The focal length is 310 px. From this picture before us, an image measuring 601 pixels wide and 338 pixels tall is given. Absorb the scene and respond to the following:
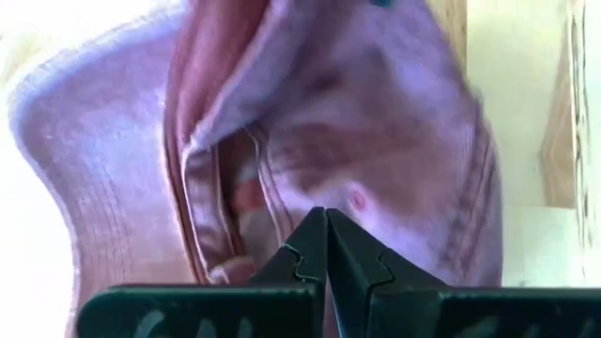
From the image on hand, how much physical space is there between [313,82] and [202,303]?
12.1cm

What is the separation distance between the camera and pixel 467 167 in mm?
122

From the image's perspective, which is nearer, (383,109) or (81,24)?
(383,109)

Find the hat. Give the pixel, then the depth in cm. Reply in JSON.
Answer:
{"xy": [376, 141], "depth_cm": 13.6}

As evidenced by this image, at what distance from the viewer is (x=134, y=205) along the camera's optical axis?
0.163m

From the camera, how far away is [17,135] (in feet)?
0.564

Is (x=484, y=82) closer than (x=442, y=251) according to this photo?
No

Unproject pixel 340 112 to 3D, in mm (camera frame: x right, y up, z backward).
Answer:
(17, 28, -142)

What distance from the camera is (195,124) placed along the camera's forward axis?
144mm

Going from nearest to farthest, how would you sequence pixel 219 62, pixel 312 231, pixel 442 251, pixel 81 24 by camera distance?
pixel 312 231 < pixel 442 251 < pixel 219 62 < pixel 81 24

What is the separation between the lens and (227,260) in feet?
0.480

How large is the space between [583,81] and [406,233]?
4.55 inches

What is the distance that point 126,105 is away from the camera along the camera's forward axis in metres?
0.163

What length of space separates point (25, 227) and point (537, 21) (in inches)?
11.95

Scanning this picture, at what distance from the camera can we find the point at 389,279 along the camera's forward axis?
0.060 m

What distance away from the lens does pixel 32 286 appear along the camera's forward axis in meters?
0.174

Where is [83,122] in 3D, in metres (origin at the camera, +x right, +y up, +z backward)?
(-0.123, 0.027, -0.168)

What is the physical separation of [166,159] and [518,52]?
0.187m
